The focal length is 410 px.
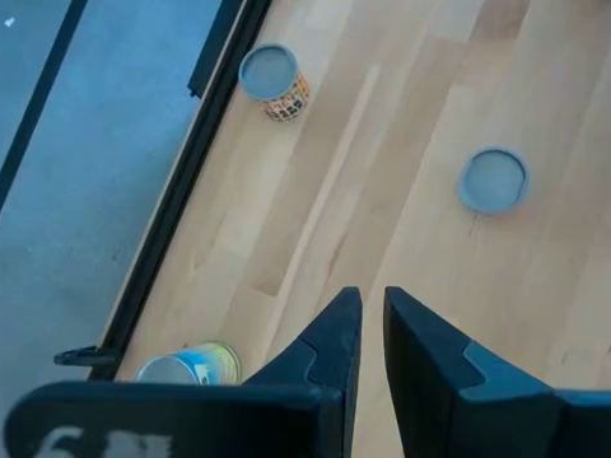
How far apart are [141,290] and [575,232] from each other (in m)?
0.482

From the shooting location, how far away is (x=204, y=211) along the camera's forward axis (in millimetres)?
500

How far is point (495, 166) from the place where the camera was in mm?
401

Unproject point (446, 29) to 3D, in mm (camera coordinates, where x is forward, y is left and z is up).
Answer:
(458, -160, 227)

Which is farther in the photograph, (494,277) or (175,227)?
(175,227)

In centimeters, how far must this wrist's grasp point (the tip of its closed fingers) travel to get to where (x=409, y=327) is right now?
3.0

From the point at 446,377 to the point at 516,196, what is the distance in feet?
1.268

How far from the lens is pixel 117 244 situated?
144.2 centimetres

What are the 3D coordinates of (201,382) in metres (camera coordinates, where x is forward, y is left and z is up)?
(0.381, 0.094, -0.140)

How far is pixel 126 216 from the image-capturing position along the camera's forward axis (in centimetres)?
144.9

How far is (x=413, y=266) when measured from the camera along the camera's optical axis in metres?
0.434

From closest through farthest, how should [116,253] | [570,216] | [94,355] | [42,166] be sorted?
[570,216]
[94,355]
[116,253]
[42,166]

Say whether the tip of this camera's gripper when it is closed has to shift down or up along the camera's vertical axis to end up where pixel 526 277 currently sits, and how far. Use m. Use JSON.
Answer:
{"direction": "down", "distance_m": 0.030}

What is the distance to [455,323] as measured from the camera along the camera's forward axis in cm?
41.7

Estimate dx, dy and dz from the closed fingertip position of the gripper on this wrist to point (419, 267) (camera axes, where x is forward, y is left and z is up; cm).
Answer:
(32.4, -10.5, -2.1)

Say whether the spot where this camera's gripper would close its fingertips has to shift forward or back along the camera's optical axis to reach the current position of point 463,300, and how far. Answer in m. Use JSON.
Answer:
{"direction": "forward", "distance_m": 0.309}

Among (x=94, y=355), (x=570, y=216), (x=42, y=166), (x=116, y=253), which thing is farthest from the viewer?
(x=42, y=166)

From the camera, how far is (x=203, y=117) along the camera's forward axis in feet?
1.638

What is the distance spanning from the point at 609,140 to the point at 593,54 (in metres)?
0.096

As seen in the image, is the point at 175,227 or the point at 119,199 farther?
the point at 119,199

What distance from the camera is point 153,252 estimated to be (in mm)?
497

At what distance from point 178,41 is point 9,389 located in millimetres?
1351

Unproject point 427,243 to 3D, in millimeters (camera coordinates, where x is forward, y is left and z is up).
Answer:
(434, -130, -16)

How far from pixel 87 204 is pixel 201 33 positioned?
0.728 m

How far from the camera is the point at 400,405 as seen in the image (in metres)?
0.085

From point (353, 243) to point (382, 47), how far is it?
0.757 feet

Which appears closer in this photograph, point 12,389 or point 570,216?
point 570,216
